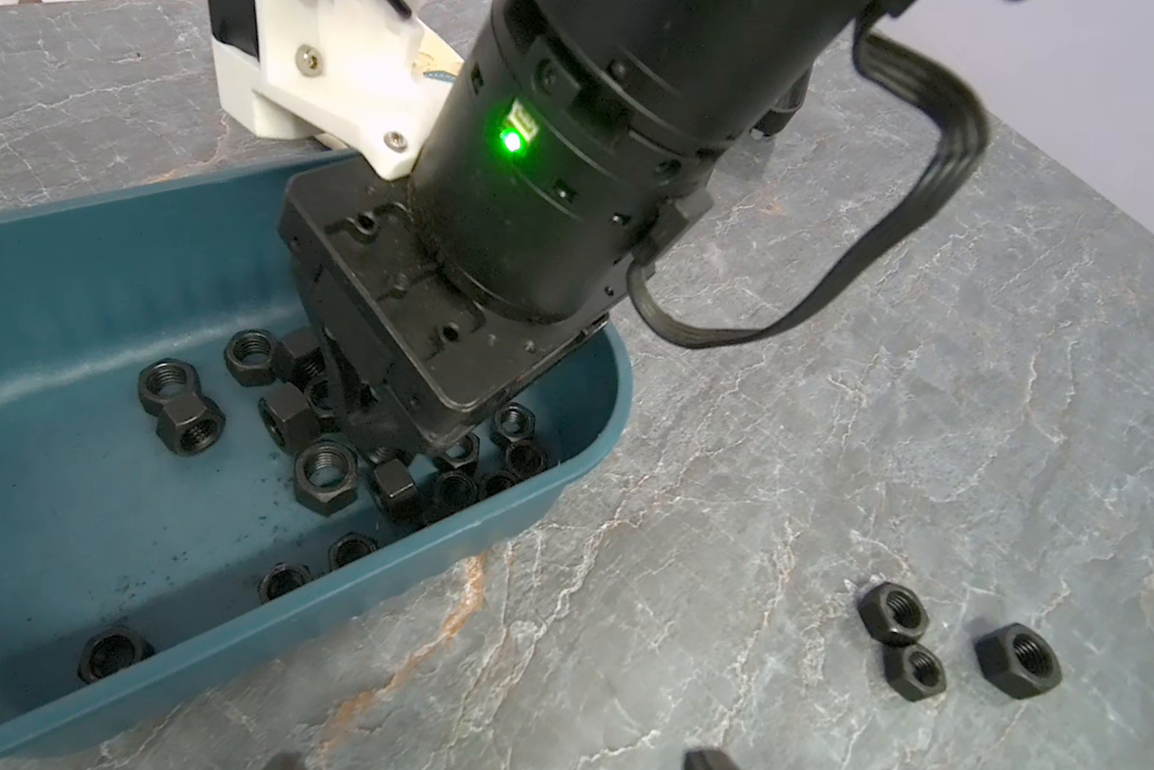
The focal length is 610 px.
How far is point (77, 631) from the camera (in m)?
0.201
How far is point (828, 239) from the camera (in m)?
0.392
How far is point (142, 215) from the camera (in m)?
0.223
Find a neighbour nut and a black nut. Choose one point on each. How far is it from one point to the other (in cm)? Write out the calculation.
Neighbour nut: pixel (291, 423), depth ≈ 23.0 cm
Black nut: pixel (327, 468), depth ≈ 24.2 cm
Gap across the image ≈ 2.0 cm
Depth gap = 24.2 - 23.0 = 1.2 cm
Distance = √(gap across the image² + depth gap²) = √(2.0² + 1.2²) = 2.3 cm
